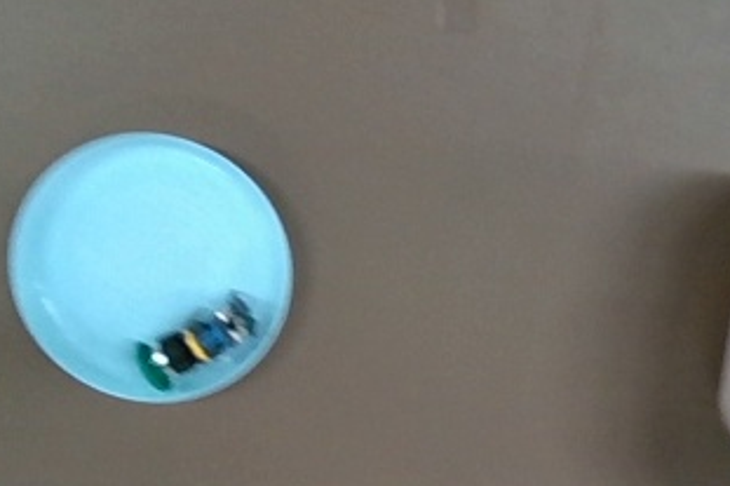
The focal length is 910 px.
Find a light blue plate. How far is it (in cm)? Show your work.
Location: (142, 226)
Edges: (50, 167), (249, 367)
Apparent size = √((249 - 50)² + (367 - 167)²) = 282 px
True size ≈ 18.8 cm
Depth = focal length · true size / apparent size = 910 · 18.8 / 282 = 60.7 cm
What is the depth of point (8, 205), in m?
0.617
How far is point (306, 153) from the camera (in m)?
0.625
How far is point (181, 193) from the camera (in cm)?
62.1
